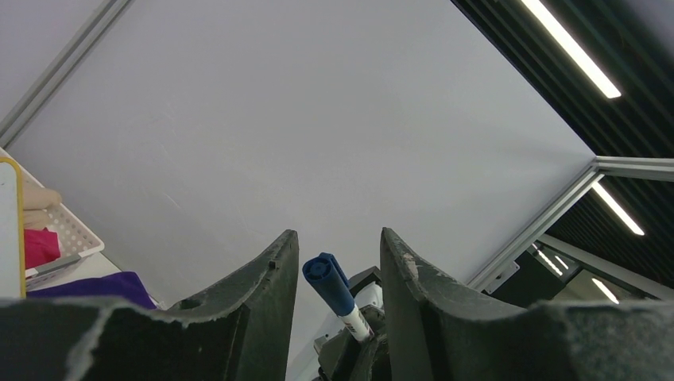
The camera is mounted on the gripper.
Q1. Say whether the marker is less than 10 millimeters from the pincer tips. Reply YES or NO.
A1. NO

